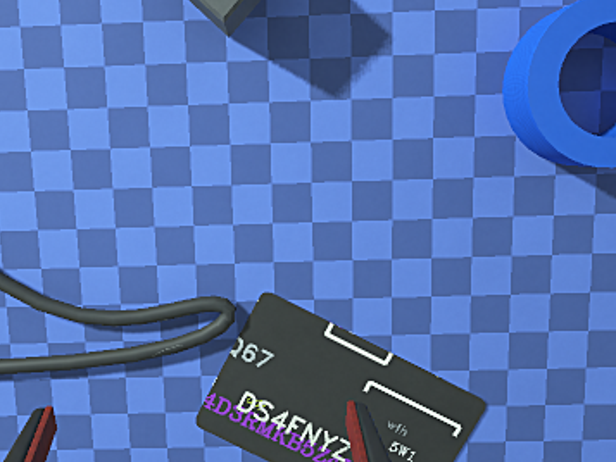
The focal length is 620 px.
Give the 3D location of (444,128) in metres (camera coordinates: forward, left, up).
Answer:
(0.201, -0.043, 0.032)

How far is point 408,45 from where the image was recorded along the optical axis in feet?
0.647

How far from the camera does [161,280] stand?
202 mm

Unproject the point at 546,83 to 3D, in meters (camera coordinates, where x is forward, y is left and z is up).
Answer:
(0.182, -0.067, 0.042)

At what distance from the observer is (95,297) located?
201mm

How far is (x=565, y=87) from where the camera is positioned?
202 millimetres

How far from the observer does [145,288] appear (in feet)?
0.663

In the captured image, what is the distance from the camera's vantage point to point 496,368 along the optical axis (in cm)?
21.4

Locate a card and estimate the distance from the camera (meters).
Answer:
(308,392), 0.210 meters

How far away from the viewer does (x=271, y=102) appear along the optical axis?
0.197 metres

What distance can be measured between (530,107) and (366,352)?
0.091 metres

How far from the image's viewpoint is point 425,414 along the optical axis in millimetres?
214
